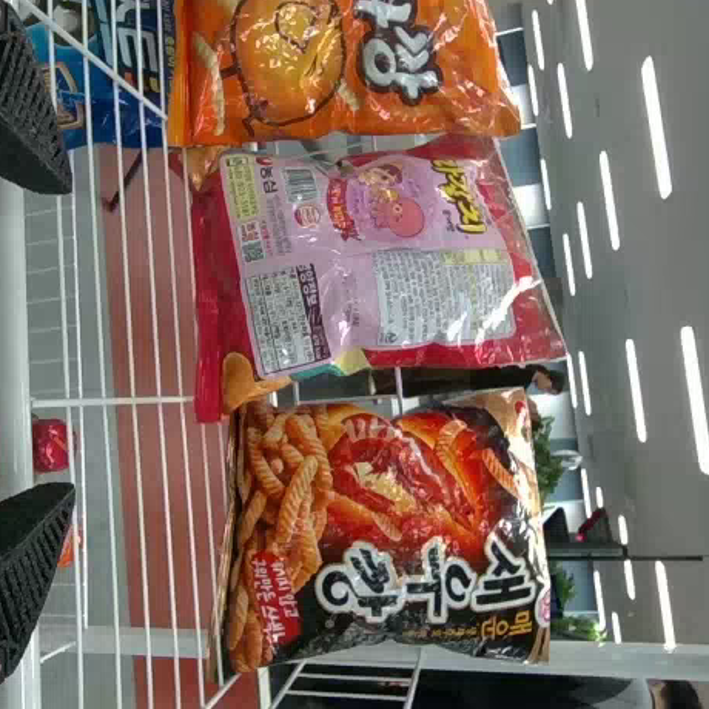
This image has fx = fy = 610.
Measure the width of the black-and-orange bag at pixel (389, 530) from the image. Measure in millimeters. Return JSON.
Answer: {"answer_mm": 128}
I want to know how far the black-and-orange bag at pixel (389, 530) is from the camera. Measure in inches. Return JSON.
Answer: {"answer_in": 13.7}
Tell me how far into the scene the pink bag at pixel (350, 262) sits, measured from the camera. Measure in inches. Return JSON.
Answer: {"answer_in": 13.6}
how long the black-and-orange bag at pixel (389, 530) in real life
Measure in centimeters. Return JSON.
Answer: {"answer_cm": 19.2}
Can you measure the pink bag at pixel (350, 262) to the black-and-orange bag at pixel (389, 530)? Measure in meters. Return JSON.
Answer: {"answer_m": 0.155}
